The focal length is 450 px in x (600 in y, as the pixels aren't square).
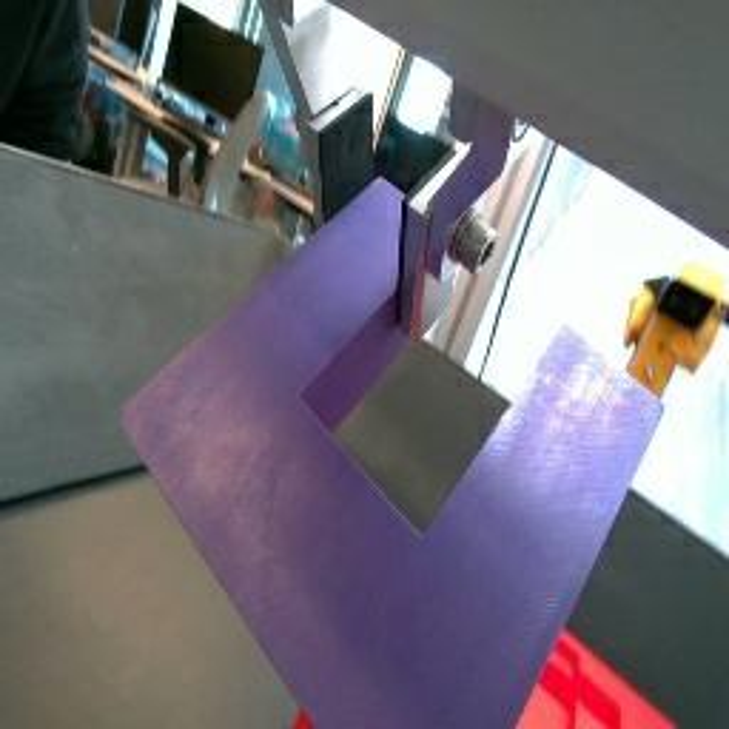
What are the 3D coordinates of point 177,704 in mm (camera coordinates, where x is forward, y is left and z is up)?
(252, 102, -147)

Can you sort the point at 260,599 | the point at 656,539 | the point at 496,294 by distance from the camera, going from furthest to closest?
the point at 496,294 > the point at 656,539 > the point at 260,599

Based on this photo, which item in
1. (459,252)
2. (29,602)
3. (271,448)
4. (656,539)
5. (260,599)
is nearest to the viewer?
(260,599)

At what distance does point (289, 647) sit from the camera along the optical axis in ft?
0.415

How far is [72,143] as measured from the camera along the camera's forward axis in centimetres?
72.1

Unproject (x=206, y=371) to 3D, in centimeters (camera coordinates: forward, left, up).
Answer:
(16.6, 5.6, -0.2)

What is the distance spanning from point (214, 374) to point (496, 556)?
109 mm

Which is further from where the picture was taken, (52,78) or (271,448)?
(52,78)

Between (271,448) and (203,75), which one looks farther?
(203,75)

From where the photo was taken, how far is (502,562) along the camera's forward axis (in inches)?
5.38

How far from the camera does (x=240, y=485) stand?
0.482ft

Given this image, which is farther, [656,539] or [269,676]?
[656,539]

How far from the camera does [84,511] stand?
0.325m

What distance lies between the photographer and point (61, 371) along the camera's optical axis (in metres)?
0.343

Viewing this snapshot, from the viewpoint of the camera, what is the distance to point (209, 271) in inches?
19.86

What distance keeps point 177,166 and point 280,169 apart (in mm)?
1145

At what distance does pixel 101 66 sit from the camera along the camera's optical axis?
9.523 ft

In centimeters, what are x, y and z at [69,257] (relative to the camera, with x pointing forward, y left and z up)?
(37.1, 24.2, 6.7)

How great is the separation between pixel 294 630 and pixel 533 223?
21.22 inches

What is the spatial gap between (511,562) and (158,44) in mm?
3865

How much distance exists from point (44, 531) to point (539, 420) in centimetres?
31.8

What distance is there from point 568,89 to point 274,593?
0.123 metres

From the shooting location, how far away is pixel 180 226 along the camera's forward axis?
1.593ft
